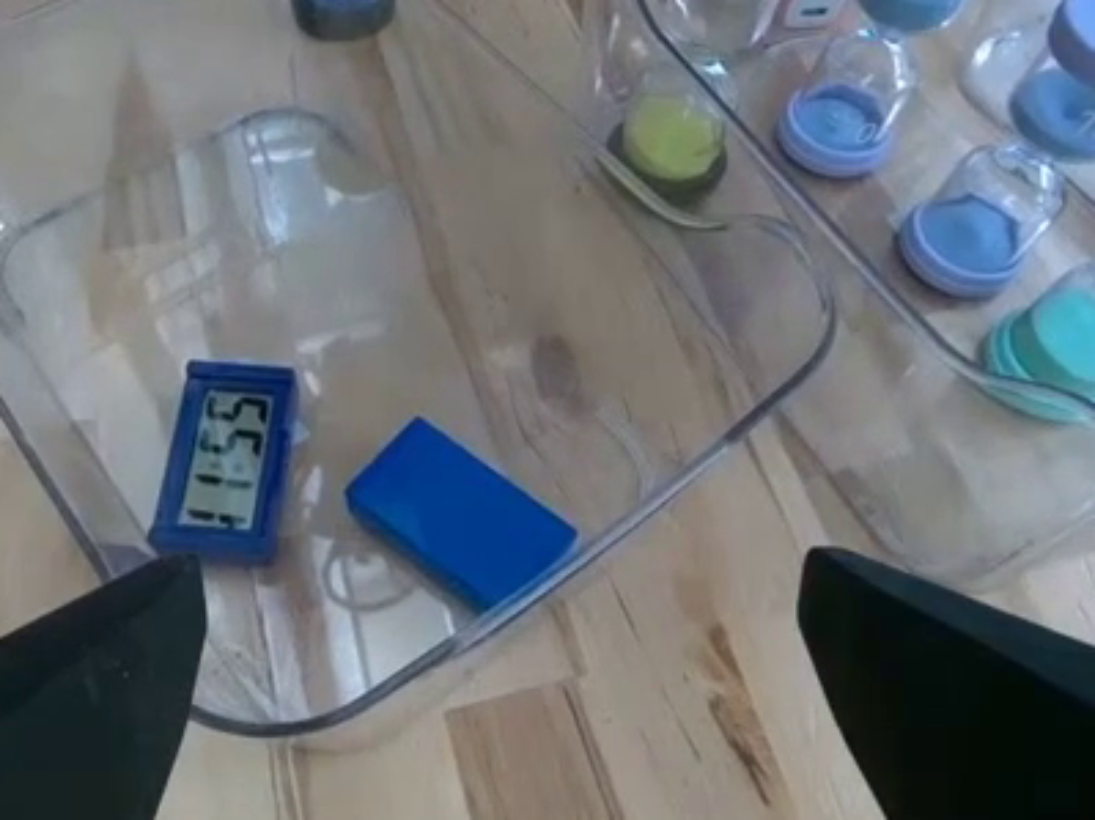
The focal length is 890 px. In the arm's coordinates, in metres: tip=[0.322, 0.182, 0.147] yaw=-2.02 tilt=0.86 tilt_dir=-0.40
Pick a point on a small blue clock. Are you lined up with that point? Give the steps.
Small blue clock: at (223, 453)
Going straight down, the gripper lands at: (505, 769)
Offset right in the picture: about -0.082 m
Offset up in the picture: about 0.088 m
Picture right, in the arm's axes = (cos(yaw), sin(yaw)) = (cos(-2.02), sin(-2.02)) = (-0.434, -0.901)
Picture up, in the arm's axes = (-sin(yaw), cos(yaw)) = (0.901, -0.434)
Move = offset right * picture right + offset up * picture up = -0.082 * (-0.434, -0.901) + 0.088 * (0.901, -0.434) = (0.115, 0.036) m
Goal = tip + move = (0.322, 0.182) + (0.115, 0.036) = (0.437, 0.218) m
Distance to move = sqrt(0.115^2 + 0.036^2) = 0.121 m
Lined up (within 0.02 m)? 0.121 >= 0.02, so no
